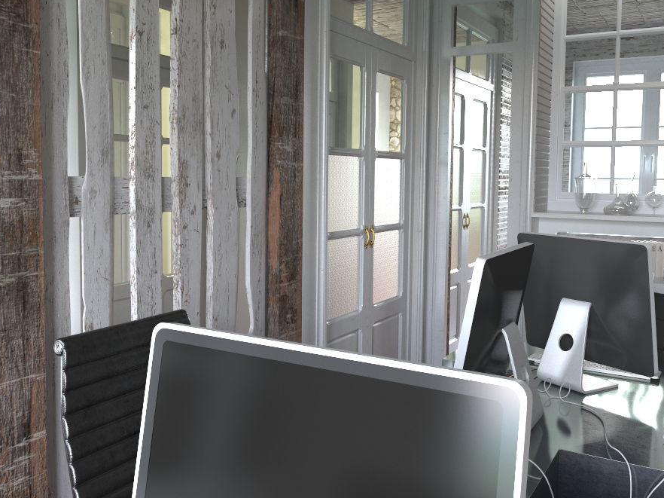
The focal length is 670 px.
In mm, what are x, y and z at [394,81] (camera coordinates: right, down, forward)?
(358, -951, 3750)

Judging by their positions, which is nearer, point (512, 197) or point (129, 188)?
point (129, 188)

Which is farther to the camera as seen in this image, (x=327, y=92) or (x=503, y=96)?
(x=503, y=96)

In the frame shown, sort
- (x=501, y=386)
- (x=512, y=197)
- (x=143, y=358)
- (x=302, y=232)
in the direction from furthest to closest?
(x=512, y=197) → (x=302, y=232) → (x=143, y=358) → (x=501, y=386)

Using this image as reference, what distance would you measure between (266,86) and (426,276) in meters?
1.90

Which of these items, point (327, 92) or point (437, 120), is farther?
point (437, 120)

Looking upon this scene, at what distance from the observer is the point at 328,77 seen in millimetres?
2966

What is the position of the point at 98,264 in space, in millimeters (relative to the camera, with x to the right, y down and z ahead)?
(-706, 45, 2032)

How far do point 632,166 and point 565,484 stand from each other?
105 inches

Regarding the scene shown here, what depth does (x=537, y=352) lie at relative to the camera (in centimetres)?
260

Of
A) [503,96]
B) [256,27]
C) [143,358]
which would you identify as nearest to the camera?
[143,358]

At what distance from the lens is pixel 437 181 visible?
4081 millimetres

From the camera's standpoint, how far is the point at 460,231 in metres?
4.82

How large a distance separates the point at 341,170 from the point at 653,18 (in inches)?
80.6

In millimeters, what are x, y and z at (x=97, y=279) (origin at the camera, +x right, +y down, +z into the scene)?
(-710, 90, 2032)

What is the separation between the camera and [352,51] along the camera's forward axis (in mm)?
3280

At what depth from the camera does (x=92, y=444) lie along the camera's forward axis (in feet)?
5.19

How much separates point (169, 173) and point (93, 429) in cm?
411

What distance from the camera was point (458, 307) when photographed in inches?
192

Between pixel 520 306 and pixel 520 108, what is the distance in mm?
2177

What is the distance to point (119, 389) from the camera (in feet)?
5.50

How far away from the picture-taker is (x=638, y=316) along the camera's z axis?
2021mm

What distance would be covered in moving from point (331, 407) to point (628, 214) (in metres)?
3.32
